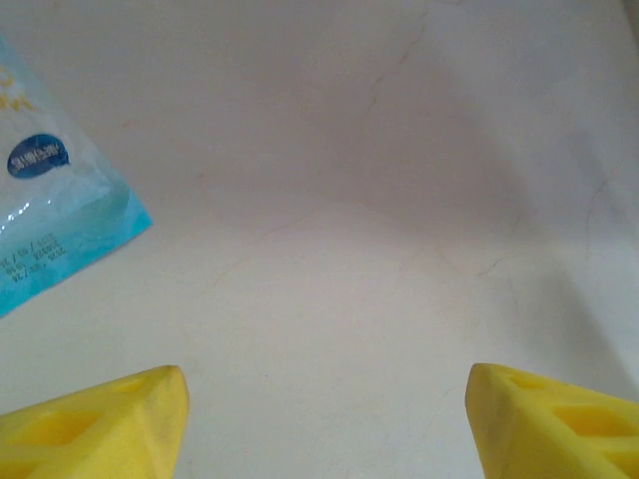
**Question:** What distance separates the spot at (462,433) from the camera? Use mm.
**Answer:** Estimated at 249 mm.

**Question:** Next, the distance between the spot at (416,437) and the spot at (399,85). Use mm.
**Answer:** roughly 244 mm

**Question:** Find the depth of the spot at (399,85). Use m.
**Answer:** 0.298 m or so.

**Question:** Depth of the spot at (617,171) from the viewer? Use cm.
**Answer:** Looks like 45.7 cm.

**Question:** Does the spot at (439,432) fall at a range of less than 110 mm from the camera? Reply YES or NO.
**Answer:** NO

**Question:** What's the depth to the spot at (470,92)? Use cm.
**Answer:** 34.4 cm, roughly.

